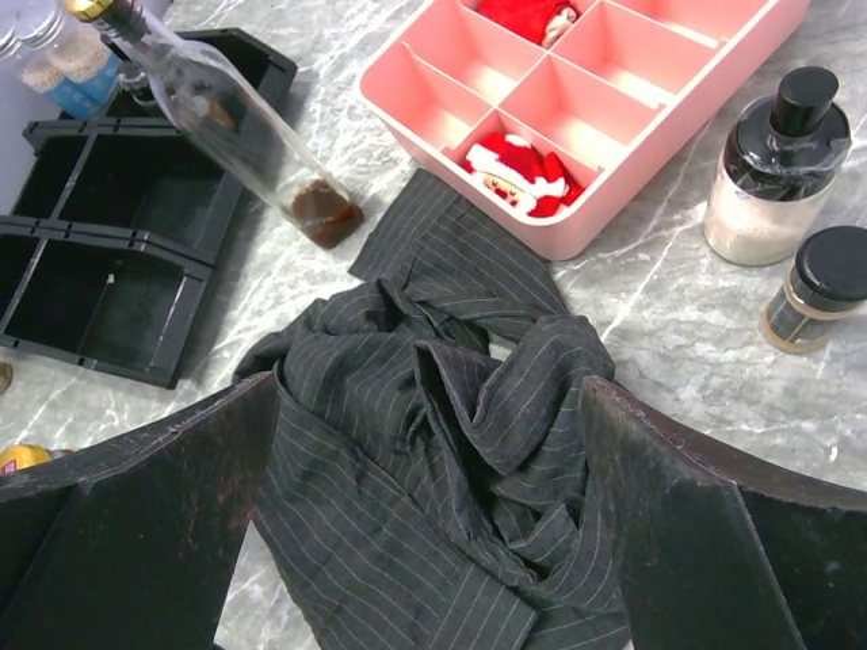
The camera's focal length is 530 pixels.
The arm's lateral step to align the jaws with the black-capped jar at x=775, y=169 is 0.18m right.
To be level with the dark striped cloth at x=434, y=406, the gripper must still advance 0.07m.
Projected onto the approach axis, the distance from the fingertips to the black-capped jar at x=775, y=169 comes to 0.16m.
